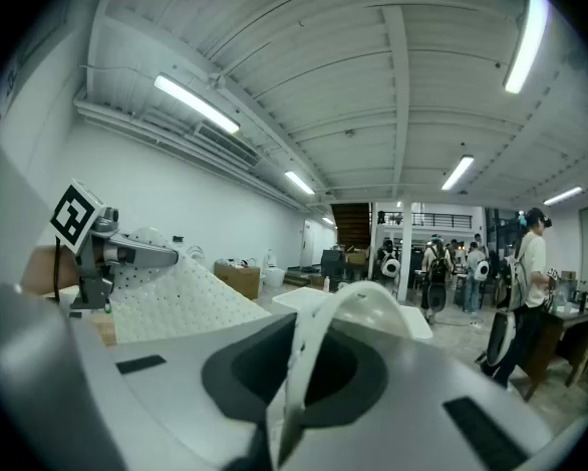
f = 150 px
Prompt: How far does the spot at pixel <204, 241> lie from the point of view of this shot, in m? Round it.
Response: 2.95 meters

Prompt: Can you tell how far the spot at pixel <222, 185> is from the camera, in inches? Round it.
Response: 128 inches

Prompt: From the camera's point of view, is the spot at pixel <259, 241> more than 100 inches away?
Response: yes

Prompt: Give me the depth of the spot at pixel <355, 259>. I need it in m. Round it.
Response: 4.19 meters

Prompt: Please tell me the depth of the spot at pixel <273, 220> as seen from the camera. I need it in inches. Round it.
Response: 191 inches

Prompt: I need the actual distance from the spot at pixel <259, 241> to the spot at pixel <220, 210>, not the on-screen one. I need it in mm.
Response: 1476 millimeters

